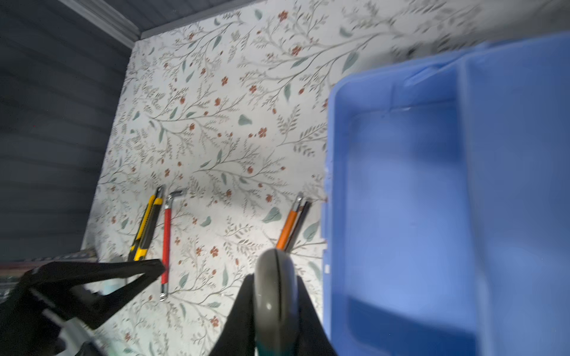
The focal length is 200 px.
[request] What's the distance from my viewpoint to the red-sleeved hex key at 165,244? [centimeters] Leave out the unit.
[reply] 38.0
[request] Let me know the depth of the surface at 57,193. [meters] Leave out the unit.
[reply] 0.520
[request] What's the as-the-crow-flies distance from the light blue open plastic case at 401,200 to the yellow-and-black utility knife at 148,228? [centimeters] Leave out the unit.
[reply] 43.9
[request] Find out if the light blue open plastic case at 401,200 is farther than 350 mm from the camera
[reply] No
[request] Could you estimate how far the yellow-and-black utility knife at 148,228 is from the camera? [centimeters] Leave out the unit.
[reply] 40.1
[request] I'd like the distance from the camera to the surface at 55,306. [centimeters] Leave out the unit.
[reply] 15.2
